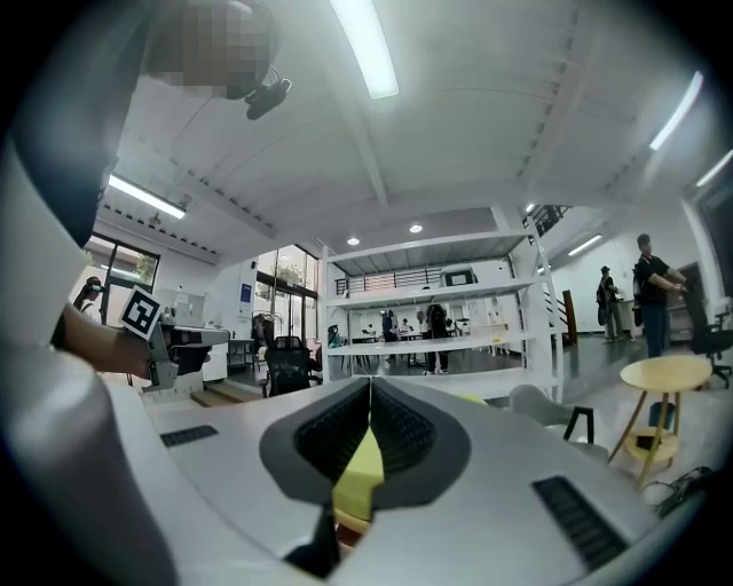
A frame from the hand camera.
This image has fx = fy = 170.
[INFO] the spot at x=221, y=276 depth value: 3.6 m
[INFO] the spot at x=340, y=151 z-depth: 1.5 m
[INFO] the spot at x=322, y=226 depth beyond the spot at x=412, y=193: 0.4 m
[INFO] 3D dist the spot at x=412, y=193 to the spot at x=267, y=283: 5.1 m
